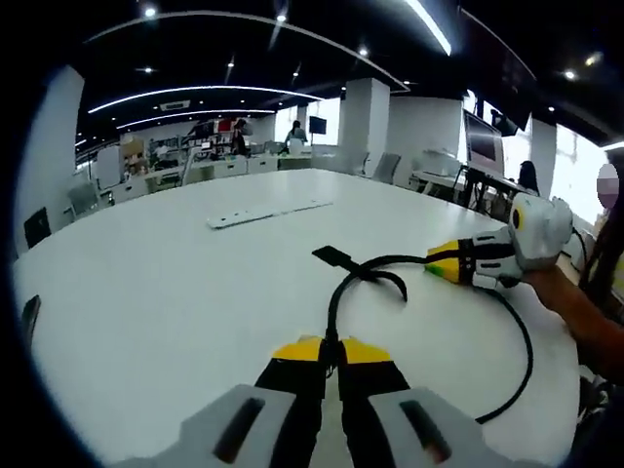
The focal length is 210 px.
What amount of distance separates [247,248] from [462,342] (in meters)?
0.29

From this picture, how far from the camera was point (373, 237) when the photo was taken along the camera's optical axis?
0.34 meters

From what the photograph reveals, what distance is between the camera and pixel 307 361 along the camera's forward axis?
0.255 feet

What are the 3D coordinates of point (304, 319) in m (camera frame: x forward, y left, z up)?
(0.171, 0.022, -0.069)

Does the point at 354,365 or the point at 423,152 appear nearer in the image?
the point at 354,365

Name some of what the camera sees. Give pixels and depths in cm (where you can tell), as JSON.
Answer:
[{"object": "charging cable", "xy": [526, 336]}, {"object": "white worktop", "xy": [175, 292], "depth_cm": 17.3}, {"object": "long pale strip", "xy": [268, 214], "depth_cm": 40.0}, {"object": "forearm", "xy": [585, 317]}]

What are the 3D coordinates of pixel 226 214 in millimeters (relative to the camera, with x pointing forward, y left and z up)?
(382, 210, 55)

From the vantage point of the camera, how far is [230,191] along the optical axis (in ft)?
1.91

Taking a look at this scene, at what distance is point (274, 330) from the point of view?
15.7 cm

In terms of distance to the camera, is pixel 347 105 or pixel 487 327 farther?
pixel 347 105

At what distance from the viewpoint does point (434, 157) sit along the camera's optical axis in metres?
1.87

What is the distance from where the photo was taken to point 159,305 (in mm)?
151

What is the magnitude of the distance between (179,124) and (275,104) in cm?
347.8

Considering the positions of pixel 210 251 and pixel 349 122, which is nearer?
pixel 210 251

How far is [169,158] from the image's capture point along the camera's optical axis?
1.85 metres

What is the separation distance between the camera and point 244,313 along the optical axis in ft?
0.55

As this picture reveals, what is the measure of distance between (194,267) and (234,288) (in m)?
0.08

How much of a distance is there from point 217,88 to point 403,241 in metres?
5.82
